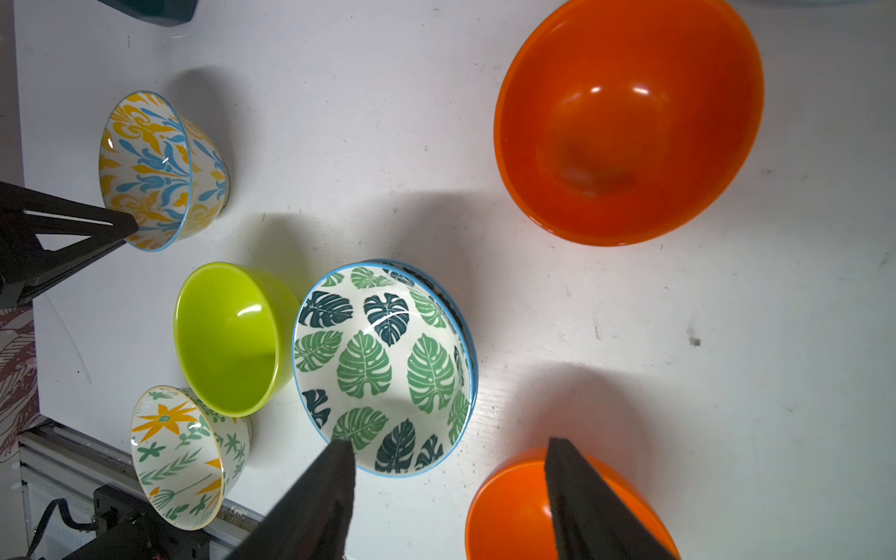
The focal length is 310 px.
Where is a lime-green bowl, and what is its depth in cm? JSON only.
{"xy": [238, 308], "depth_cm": 27.2}
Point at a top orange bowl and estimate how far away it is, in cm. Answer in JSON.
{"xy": [630, 109], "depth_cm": 18.4}
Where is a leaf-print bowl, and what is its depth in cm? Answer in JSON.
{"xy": [384, 353], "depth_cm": 22.9}
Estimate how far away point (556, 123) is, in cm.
19.2
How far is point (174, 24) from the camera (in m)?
0.297
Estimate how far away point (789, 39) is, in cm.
16.6
